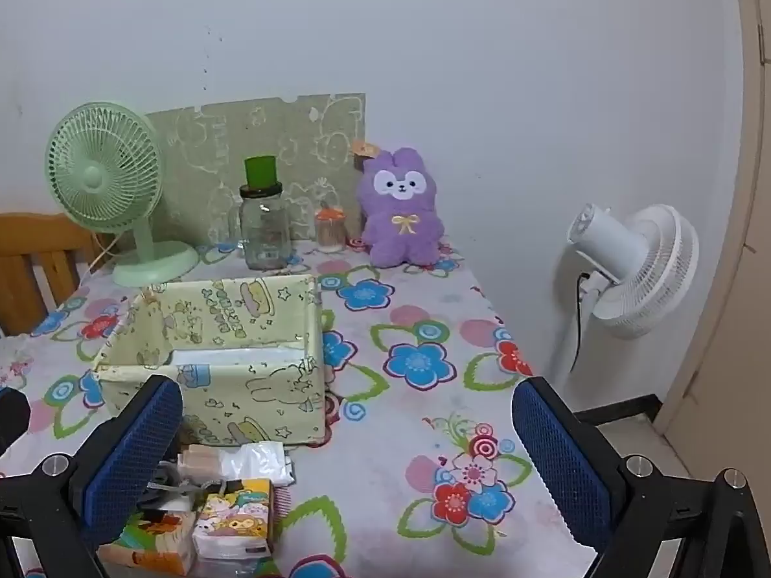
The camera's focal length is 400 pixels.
The displacement taking the fabric box seen at x=239, y=343 to the white floor fan seen at x=646, y=256, expressed in the camera's left/right, up/down and forward/back, is 0.689 m right, 0.107 m up and 0.160 m forward.
The way the fabric box seen at x=239, y=343 must go, vertically in the frame, to land at the purple plush bunny is up.
the on-screen vertical direction for getting the green fan seen at x=102, y=150 to the white floor fan seen at x=646, y=256 is down
toward the purple plush bunny, the camera-relative depth direction for the fabric box seen at x=239, y=343: farther
Horizontally in the image, the green fan seen at x=102, y=150 is, relative to the purple plush bunny, to the left.
